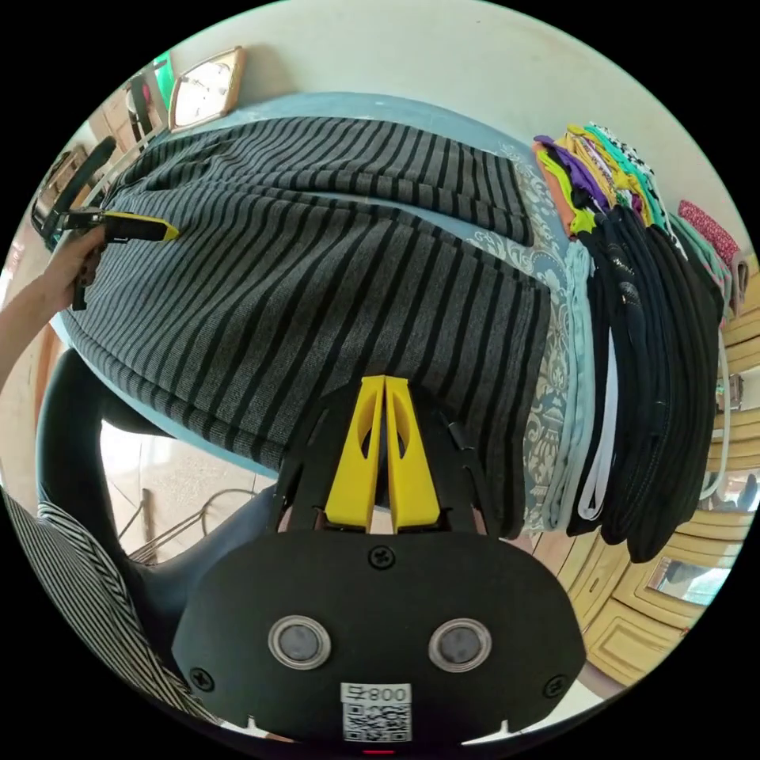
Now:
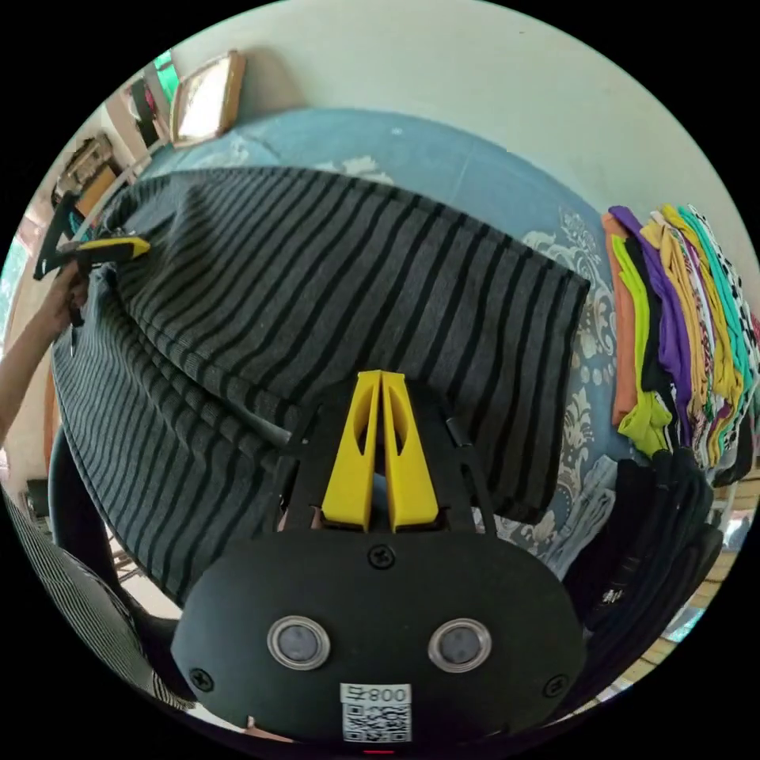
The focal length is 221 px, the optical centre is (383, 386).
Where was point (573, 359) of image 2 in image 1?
[525, 200]
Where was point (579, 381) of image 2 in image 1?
[533, 209]
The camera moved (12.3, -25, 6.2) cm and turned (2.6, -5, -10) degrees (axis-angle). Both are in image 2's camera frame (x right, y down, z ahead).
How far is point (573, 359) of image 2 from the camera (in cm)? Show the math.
Match in image 1: (525, 200)
Lens distortion: too large to triangulate
Depth by eye ≈ 20.0 cm
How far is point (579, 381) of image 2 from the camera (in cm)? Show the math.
Match in image 1: (533, 209)
Lens distortion: too large to triangulate
Depth by eye ≈ 19.7 cm
